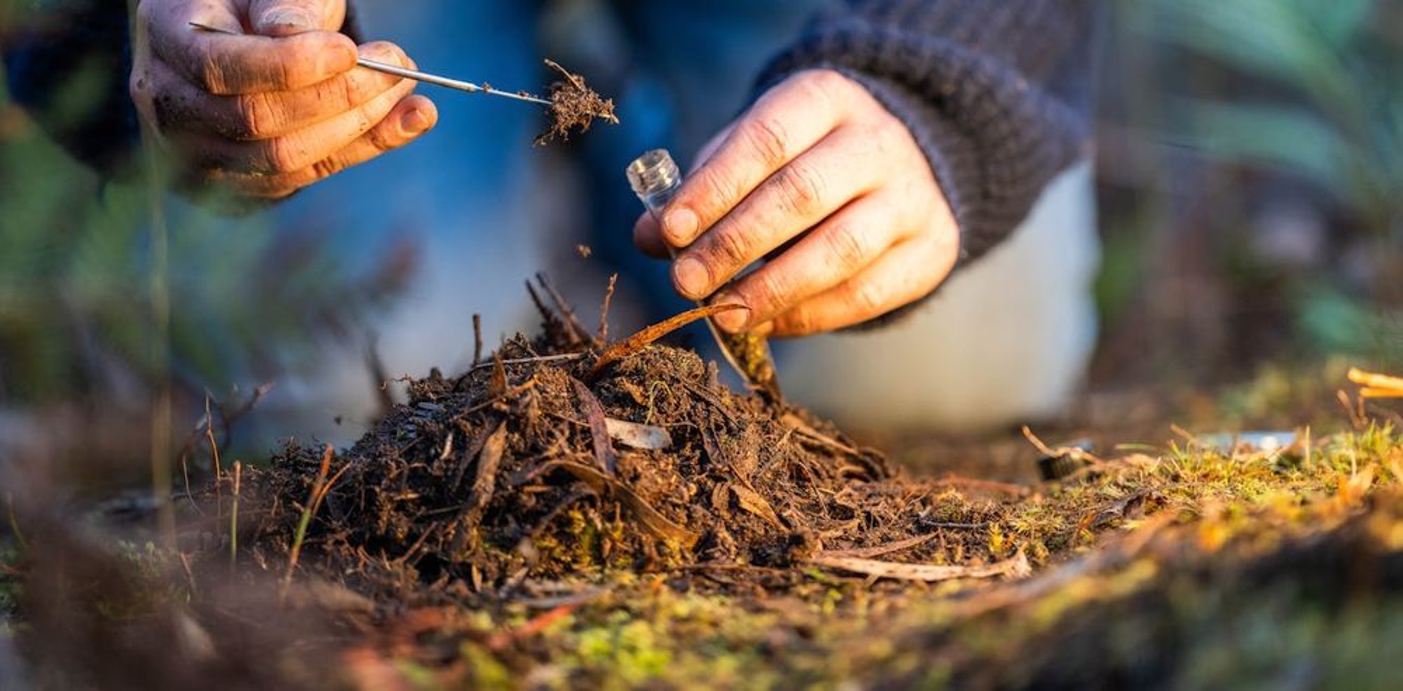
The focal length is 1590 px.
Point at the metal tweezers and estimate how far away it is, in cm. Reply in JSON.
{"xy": [411, 74], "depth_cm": 50.8}
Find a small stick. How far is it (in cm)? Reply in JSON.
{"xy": [235, 520], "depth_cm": 43.7}
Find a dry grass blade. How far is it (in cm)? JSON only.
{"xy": [923, 569], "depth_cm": 43.1}
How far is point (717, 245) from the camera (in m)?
0.540
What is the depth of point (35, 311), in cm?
57.1
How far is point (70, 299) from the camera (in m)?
0.576
